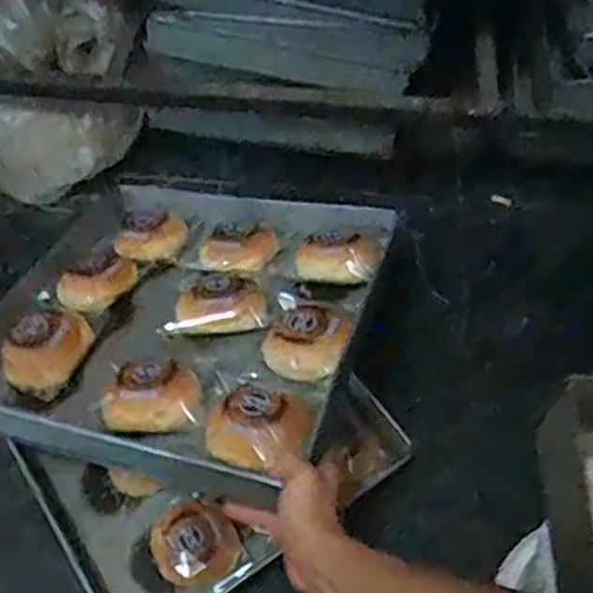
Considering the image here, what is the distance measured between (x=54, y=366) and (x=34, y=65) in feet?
2.009

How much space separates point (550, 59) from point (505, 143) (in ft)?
0.461

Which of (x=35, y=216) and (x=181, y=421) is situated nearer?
(x=181, y=421)

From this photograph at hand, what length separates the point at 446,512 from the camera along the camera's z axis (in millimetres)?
937

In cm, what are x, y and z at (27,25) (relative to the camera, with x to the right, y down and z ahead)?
(-43.5, -43.8, 117.1)

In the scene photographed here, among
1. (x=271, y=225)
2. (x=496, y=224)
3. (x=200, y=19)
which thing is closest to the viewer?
(x=271, y=225)

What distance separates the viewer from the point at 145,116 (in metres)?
1.219

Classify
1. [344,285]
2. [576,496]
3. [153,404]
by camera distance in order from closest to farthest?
[576,496] < [153,404] < [344,285]

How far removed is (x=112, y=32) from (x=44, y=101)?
158 mm

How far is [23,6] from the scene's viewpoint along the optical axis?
1.167m

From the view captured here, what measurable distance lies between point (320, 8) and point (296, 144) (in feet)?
0.792

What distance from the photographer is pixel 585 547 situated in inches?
22.00

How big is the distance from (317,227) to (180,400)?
329mm

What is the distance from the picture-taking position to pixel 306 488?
1.976 feet

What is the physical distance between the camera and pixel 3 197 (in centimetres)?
121.3

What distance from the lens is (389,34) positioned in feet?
3.650

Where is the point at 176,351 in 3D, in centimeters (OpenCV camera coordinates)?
(-13.8, 6.3, 84.7)

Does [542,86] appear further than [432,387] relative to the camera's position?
Yes

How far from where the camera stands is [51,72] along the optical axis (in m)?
1.186

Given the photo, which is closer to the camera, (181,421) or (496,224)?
(181,421)

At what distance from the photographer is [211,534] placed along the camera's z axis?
882mm

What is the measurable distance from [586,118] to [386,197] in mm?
340

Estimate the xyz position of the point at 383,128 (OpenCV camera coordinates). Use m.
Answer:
(0.143, -0.276, 1.208)
